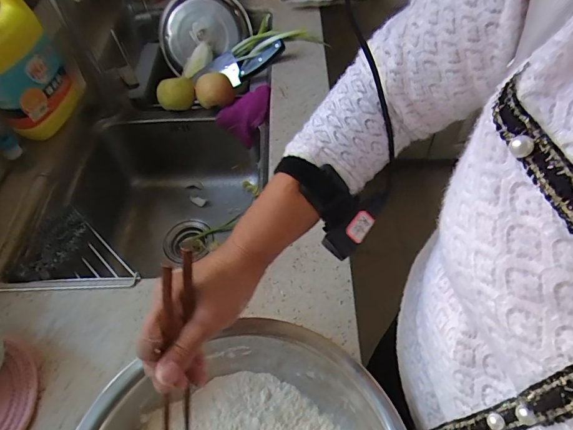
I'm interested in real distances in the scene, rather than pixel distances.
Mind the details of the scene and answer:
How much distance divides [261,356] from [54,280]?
34.9 cm

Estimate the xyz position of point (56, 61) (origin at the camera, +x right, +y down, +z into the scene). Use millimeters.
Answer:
(-461, -307, 779)

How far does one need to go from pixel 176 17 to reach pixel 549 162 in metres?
1.09

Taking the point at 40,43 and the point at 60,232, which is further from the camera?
the point at 40,43

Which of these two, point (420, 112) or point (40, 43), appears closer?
point (420, 112)

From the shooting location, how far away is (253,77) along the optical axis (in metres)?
0.91

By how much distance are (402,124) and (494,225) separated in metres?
0.20

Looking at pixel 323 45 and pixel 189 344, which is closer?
pixel 189 344

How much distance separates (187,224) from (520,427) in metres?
0.81

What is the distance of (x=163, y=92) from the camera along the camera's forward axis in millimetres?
876

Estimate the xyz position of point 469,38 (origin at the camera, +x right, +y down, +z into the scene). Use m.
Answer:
(0.115, -0.111, 0.245)

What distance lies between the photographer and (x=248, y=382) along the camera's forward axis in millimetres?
445

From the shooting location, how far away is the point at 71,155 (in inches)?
32.25

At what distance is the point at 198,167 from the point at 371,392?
72.9 cm

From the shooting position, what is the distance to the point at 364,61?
0.35 m

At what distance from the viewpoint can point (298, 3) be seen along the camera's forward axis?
1.00 meters

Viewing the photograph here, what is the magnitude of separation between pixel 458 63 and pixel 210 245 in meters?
0.71

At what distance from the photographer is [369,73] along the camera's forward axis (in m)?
0.34

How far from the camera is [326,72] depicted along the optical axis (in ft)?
2.78

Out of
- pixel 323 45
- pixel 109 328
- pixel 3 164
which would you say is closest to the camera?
pixel 109 328

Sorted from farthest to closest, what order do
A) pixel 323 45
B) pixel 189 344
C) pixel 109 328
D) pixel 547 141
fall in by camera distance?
pixel 323 45 > pixel 109 328 > pixel 189 344 > pixel 547 141

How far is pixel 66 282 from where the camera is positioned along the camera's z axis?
57.1cm

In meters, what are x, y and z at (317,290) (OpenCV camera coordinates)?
(0.043, 0.105, 0.541)
